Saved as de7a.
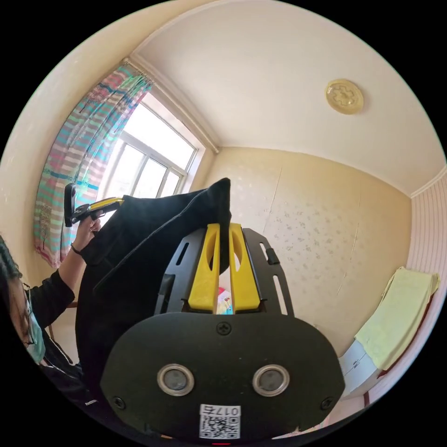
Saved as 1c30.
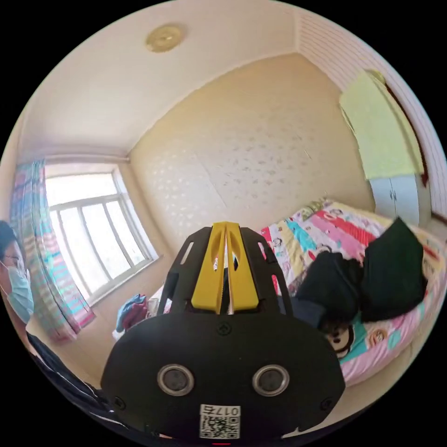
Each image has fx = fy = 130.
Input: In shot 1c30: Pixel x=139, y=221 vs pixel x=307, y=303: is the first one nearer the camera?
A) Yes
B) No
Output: B
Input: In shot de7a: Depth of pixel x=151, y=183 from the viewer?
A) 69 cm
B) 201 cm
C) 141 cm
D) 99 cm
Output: B
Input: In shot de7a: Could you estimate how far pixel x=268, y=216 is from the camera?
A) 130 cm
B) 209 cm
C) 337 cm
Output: B
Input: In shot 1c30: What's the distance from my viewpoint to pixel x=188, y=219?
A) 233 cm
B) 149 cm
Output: A
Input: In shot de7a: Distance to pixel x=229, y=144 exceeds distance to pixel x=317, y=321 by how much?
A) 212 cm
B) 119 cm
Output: B
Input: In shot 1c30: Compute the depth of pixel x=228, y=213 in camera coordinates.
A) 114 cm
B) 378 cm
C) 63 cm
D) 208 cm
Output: D
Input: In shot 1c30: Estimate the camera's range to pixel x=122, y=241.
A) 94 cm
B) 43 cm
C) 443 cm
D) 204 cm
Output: D
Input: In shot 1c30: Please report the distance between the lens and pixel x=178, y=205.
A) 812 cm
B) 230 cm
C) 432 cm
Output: B
